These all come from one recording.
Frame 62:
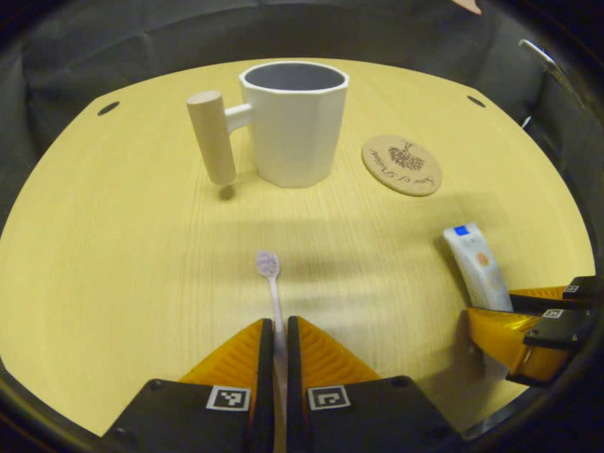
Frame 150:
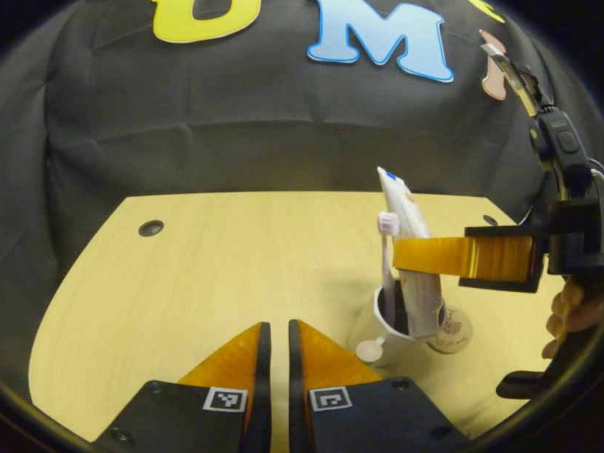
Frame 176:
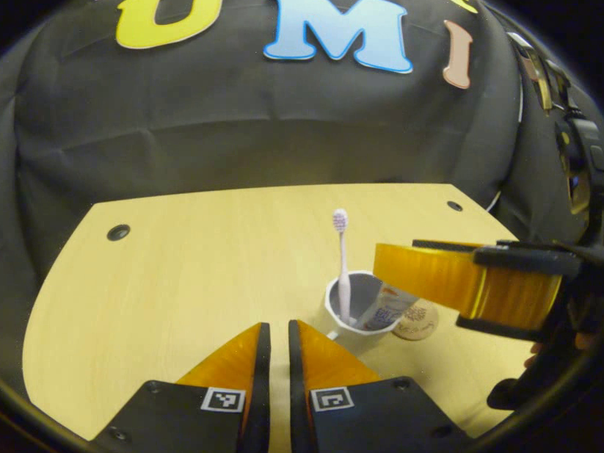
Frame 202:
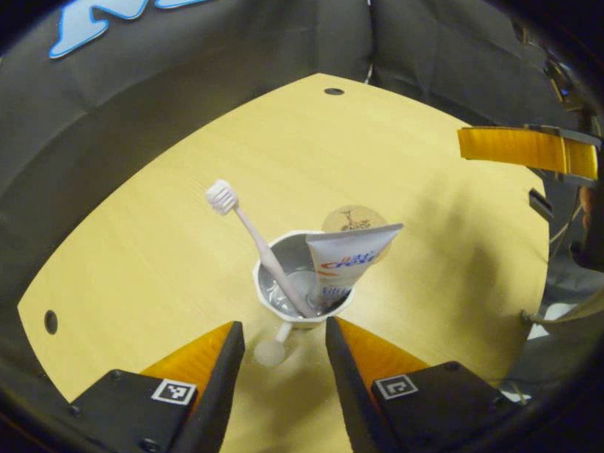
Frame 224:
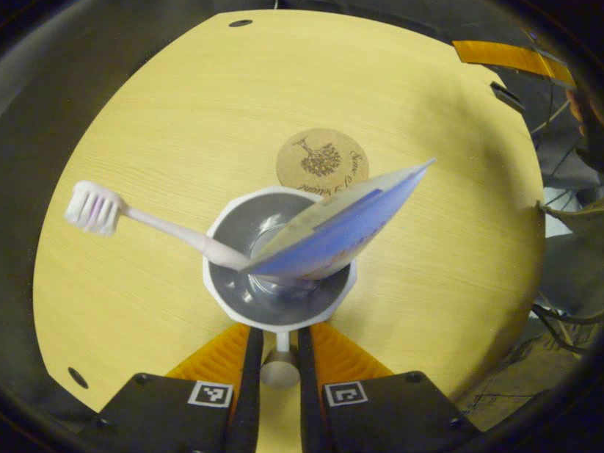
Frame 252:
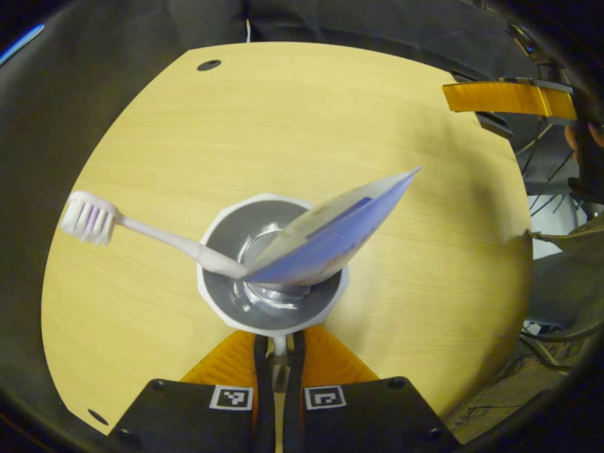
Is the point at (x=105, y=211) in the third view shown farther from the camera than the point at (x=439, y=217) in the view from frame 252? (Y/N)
Y

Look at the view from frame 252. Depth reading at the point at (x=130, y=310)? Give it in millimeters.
205 mm

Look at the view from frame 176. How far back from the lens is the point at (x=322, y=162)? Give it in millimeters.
607 mm

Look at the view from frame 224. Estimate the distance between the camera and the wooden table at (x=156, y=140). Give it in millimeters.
213 mm

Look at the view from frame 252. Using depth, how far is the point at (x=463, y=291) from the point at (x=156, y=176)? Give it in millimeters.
417 mm

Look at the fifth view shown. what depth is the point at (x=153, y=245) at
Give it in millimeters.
188 mm

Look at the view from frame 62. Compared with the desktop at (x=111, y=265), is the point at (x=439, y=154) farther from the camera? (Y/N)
Y

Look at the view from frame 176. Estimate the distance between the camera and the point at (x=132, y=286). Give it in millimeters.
301 mm

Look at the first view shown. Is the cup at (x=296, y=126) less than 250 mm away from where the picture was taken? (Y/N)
Y

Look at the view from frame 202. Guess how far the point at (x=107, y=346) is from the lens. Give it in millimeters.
215 mm

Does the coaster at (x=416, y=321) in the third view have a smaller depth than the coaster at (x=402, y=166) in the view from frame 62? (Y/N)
N

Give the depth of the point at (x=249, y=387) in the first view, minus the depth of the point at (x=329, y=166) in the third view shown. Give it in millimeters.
-555 mm

